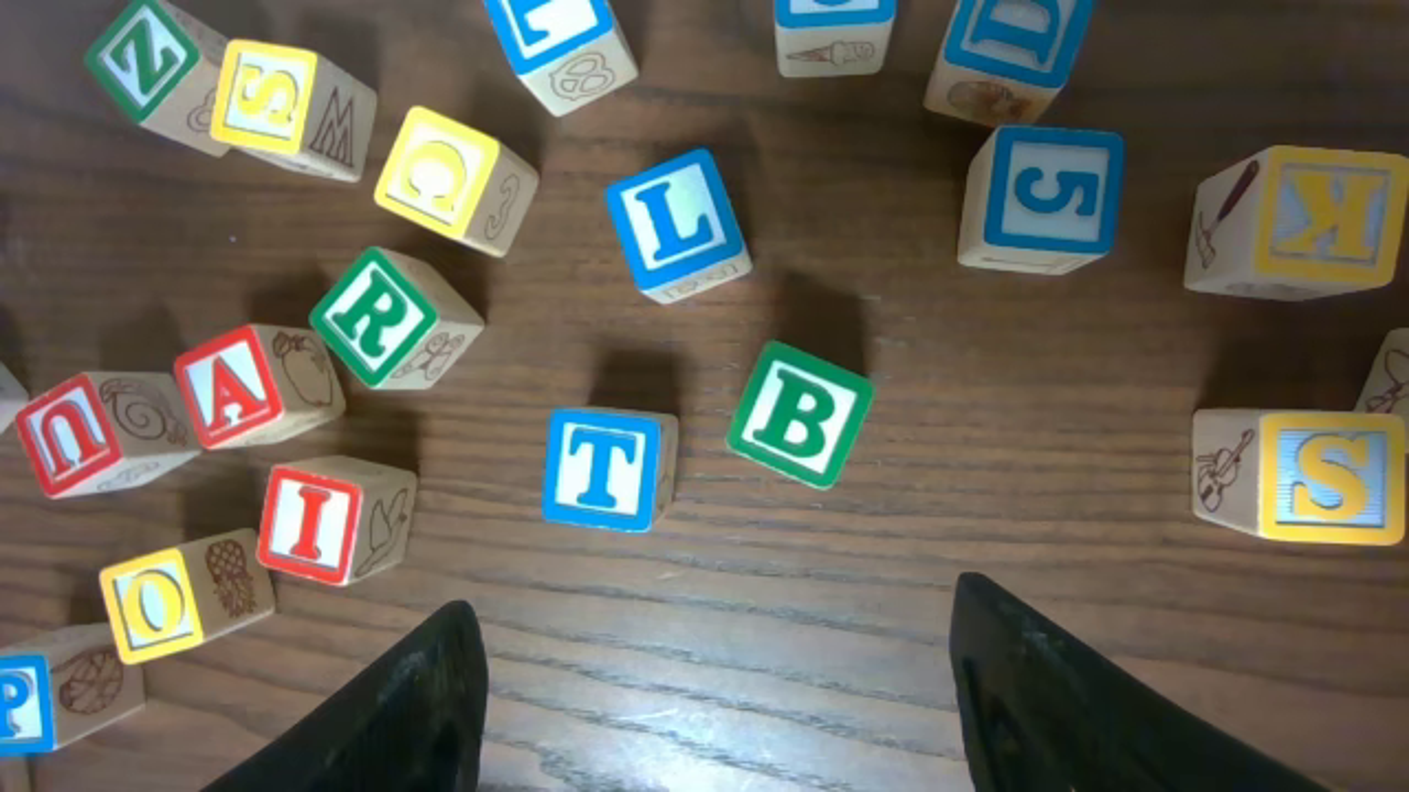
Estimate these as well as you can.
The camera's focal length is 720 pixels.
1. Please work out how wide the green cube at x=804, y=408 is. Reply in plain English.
Somewhere near 1.2 in.
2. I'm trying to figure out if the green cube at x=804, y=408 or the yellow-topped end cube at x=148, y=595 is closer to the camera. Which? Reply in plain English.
The nearer one is the green cube.
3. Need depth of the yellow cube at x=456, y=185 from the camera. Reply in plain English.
Estimated at 7.7 in.
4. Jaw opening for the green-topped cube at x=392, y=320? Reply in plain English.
roughly 1.5 in
